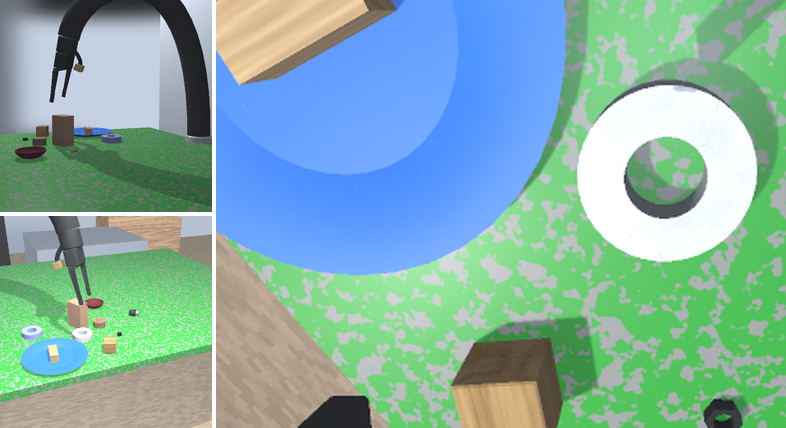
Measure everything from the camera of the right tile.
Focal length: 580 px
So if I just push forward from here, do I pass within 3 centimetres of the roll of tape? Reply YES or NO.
NO
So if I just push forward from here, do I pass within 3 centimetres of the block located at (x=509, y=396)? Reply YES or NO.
NO
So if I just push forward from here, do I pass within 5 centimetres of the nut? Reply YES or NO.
NO
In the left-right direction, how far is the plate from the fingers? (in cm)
10.4 centimetres to the left
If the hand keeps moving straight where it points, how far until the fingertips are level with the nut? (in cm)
~15.6 centimetres
